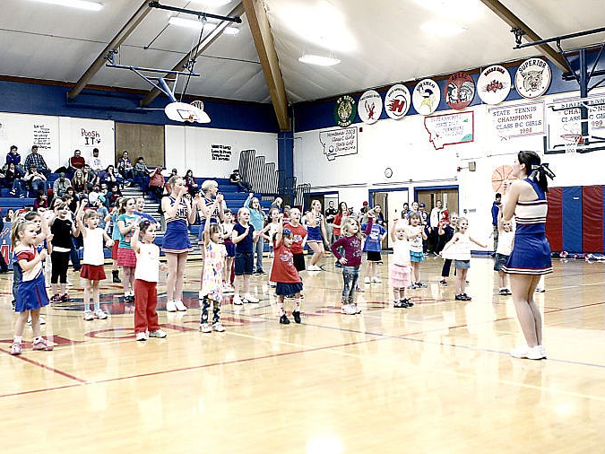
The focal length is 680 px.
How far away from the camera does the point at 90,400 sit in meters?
4.86

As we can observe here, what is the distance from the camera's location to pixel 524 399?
4781mm

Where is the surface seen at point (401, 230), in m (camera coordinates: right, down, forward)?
(1.48, 0.05, 10.19)

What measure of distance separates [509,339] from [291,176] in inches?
932

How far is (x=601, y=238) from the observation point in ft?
66.4

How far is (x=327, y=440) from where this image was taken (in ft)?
12.9

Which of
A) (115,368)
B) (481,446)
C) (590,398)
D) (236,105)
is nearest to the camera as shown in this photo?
(481,446)

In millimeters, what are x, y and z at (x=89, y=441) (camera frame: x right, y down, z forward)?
(-1239, 1247, 3923)

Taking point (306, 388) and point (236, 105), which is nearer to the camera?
point (306, 388)

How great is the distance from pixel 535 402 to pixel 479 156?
19051 millimetres

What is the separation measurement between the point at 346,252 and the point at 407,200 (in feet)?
53.8

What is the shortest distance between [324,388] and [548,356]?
240 cm

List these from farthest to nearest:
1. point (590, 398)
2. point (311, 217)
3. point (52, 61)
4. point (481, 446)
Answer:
point (52, 61) > point (311, 217) > point (590, 398) > point (481, 446)

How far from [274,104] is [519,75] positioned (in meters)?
9.85

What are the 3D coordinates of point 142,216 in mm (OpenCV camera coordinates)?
(-2539, -164, 10767)

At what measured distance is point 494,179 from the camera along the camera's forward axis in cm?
2234

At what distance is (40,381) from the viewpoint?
5459 millimetres

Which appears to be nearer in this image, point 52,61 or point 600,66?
point 600,66

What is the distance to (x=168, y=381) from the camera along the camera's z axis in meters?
5.42

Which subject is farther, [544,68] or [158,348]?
[544,68]

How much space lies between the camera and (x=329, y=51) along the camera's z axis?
23.8m

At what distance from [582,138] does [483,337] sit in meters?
12.5

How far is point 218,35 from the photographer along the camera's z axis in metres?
23.2
